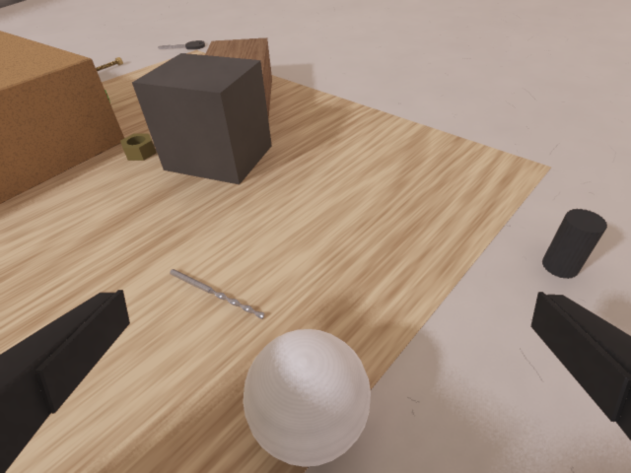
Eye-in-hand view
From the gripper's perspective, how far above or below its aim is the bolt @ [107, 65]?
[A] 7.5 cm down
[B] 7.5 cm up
[B] 7.5 cm up
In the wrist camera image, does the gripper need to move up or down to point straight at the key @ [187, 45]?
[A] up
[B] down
[A] up
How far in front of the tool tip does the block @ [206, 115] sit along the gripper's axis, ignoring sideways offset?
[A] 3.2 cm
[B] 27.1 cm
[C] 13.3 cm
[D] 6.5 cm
[C] 13.3 cm
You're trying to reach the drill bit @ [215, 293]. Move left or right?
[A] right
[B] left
[B] left
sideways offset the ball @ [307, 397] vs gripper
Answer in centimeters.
0.5 cm left.
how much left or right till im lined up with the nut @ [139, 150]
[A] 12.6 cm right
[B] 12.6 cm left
[B] 12.6 cm left
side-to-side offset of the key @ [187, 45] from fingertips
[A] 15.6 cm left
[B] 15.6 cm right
[A] 15.6 cm left
